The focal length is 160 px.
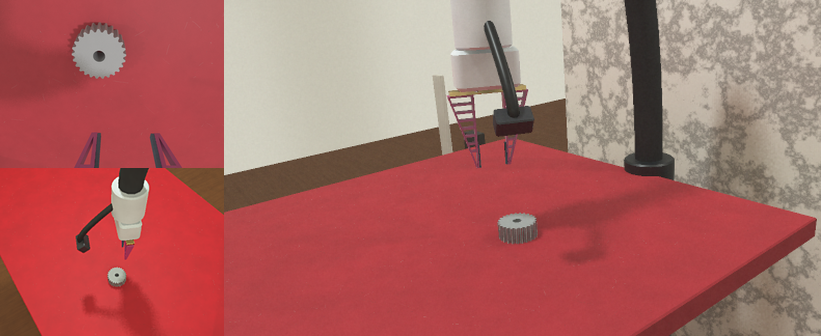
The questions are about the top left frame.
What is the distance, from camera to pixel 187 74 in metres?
0.201

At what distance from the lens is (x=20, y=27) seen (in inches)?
6.48

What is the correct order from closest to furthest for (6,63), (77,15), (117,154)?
1. (77,15)
2. (6,63)
3. (117,154)

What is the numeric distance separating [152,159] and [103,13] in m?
0.285

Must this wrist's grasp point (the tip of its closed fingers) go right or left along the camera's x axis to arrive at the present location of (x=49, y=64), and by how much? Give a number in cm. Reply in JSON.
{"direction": "left", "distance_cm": 8.4}

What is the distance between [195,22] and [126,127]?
0.173m

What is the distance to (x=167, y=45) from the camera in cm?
17.8

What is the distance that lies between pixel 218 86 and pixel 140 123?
0.396ft

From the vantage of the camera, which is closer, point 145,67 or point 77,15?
point 77,15

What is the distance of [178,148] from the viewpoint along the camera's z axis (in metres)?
0.295

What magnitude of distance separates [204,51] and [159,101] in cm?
8.5

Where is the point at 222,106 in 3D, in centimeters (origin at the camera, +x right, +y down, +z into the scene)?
(16.1, 3.3, 23.4)

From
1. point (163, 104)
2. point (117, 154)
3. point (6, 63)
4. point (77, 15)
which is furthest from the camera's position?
point (117, 154)

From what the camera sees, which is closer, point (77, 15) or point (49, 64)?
point (77, 15)

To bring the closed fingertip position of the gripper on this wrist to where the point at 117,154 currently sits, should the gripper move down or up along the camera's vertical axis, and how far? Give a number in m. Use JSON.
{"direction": "down", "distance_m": 0.099}

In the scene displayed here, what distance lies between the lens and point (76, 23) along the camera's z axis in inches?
6.42

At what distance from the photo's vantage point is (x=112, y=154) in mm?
304

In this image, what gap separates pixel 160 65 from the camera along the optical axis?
19.3 cm

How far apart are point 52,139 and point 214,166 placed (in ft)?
1.080

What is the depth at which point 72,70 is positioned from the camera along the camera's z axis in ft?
0.642

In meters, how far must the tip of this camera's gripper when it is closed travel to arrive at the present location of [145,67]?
0.103

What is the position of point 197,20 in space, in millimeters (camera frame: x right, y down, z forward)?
(86, -64, 163)

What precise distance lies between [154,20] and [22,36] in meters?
0.138

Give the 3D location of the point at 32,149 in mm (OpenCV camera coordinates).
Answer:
(-143, 118, 291)

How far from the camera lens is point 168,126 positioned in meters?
0.259

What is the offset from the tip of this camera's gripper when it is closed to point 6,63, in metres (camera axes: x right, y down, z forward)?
(-0.133, -0.059, 0.077)
